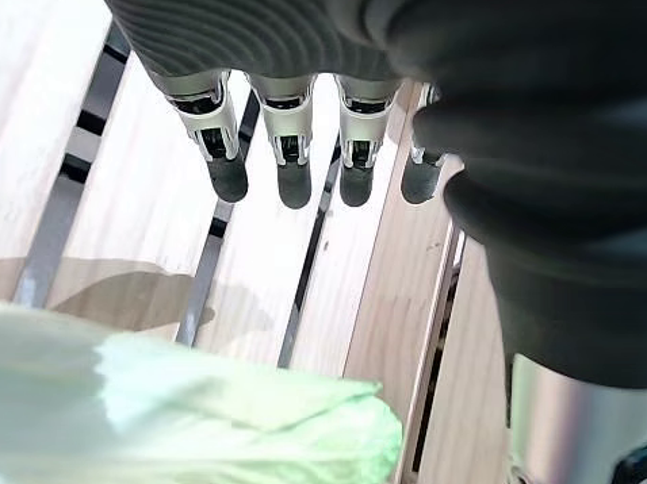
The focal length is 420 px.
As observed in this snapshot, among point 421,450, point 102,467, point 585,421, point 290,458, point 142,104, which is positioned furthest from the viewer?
point 421,450

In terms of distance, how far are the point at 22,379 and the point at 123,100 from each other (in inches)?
4.99

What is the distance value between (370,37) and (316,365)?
0.24 metres

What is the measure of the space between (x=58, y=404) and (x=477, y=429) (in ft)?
0.69

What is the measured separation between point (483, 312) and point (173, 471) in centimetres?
19.5

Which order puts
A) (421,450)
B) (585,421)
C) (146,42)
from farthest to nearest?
(421,450) → (146,42) → (585,421)

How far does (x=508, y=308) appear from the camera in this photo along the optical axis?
59mm

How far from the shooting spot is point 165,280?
0.21 m

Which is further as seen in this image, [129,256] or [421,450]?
[421,450]

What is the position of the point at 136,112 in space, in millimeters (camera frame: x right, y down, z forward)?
(-82, -56, 195)

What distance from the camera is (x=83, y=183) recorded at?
7.20 inches

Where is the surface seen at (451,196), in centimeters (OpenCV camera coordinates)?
(1.9, -0.6, 6.3)

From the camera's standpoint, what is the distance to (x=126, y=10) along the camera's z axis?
77 millimetres

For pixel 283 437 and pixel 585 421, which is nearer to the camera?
pixel 585 421

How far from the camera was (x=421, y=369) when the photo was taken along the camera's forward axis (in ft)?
0.87

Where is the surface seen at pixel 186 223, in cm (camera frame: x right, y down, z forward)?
(-6.8, -0.8, 21.4)

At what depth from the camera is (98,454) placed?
0.382 ft

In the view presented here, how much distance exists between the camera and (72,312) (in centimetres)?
18.2

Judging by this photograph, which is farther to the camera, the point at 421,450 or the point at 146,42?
the point at 421,450

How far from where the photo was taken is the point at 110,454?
118 millimetres

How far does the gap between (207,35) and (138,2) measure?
1.2cm

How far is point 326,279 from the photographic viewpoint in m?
0.28

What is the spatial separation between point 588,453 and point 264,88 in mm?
121
